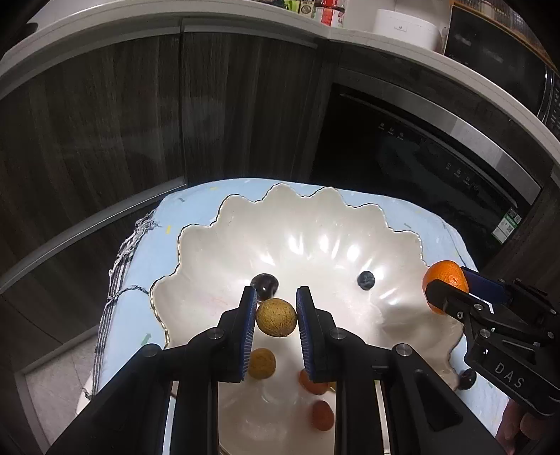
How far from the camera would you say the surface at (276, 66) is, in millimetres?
402 millimetres, roughly.
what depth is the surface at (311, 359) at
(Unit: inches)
2.7 inches from the camera.
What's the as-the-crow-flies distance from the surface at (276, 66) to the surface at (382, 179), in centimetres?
My estimate is 38.6 centimetres.
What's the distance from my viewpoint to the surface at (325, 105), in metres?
0.543 metres or so.
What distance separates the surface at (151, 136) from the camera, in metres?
Depth: 0.325 metres.
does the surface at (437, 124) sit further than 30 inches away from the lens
No.
